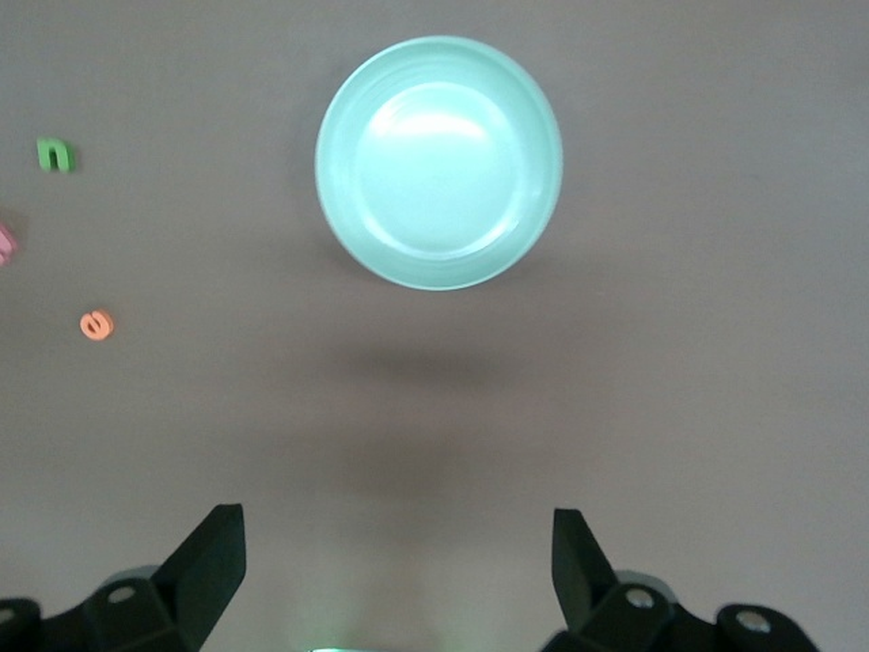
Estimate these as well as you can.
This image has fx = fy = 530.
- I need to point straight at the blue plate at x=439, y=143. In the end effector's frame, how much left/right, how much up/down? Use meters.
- right: 0.015 meters, up: 0.182 meters
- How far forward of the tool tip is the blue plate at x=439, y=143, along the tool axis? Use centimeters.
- 30.2 centimeters
